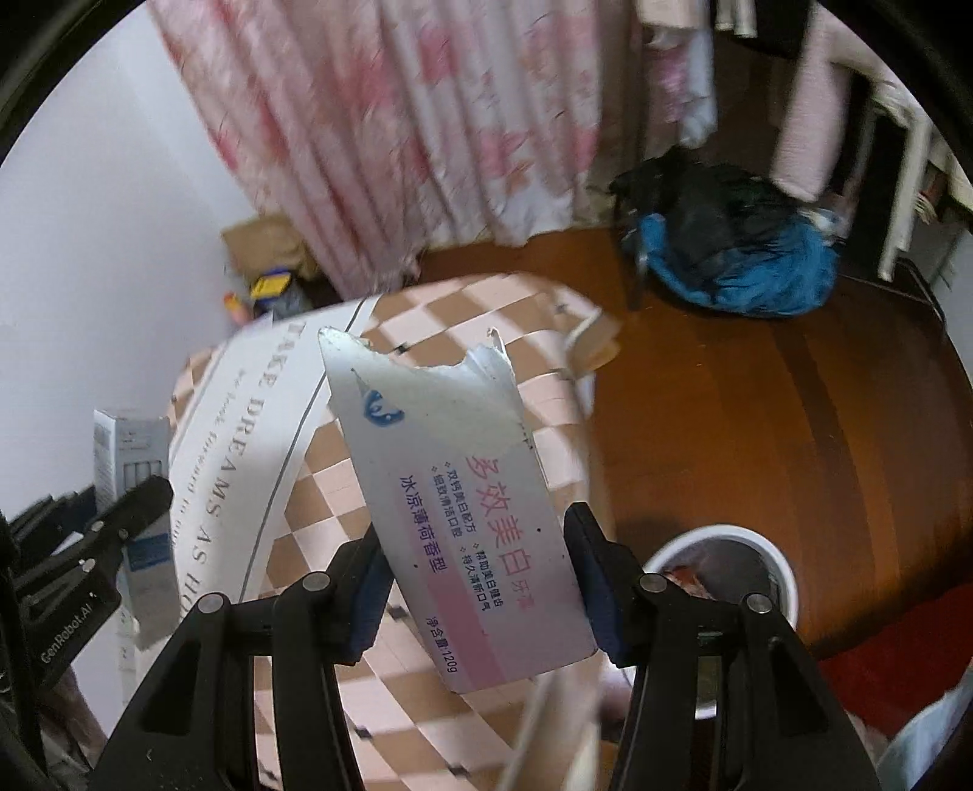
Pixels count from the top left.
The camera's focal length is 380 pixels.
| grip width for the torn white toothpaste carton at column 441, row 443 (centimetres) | 5 |
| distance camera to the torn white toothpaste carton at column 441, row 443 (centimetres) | 10 |
